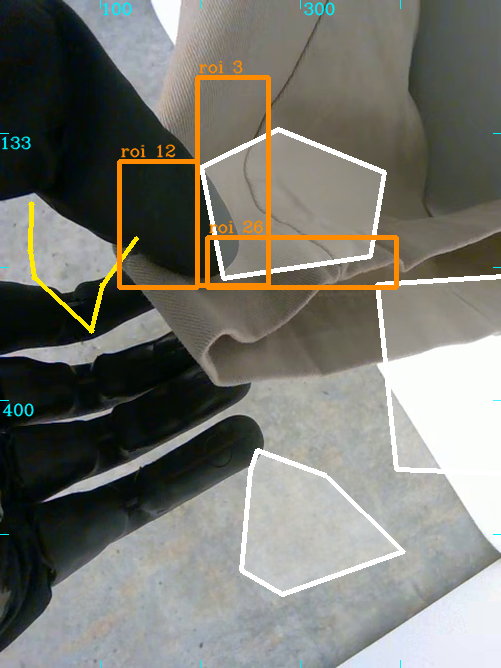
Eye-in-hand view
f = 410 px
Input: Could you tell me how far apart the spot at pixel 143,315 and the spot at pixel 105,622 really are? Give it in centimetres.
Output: 49.0
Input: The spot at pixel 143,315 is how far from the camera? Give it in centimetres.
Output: 72.7
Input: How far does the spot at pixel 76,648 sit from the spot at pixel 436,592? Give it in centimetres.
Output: 56.4
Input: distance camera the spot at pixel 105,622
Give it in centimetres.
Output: 62.8
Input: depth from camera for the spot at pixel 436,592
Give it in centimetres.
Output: 63.6
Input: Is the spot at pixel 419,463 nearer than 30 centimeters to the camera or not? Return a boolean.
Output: false
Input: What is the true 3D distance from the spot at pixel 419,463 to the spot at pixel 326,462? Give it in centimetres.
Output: 15.4
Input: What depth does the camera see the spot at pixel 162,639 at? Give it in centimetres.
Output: 62.4
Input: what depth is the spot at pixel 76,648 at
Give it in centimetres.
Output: 62.2
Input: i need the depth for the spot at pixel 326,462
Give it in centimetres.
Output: 67.6
